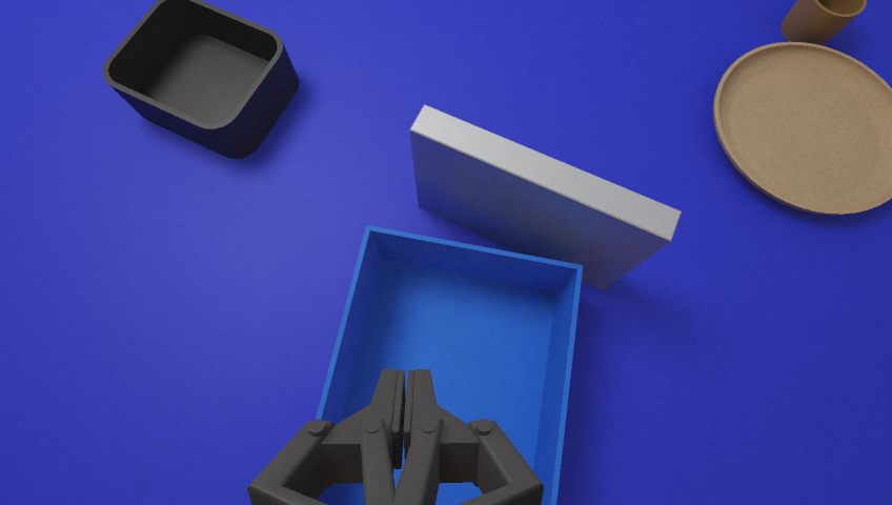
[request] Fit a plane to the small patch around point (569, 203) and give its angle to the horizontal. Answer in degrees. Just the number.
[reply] 89
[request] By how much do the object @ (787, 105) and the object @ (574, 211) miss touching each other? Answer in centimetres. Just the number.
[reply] 14.0
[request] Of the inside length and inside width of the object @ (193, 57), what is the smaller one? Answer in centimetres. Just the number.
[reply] 9.6
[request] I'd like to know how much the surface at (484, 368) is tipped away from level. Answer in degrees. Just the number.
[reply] 0
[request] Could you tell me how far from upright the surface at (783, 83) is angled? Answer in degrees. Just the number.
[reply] 90
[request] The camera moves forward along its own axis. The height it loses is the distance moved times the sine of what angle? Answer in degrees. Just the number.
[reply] 72
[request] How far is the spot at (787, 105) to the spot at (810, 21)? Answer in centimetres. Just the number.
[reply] 7.9
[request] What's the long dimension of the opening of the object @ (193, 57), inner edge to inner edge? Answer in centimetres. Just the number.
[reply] 11.7
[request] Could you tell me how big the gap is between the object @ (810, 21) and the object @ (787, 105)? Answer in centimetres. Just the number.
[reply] 0.8
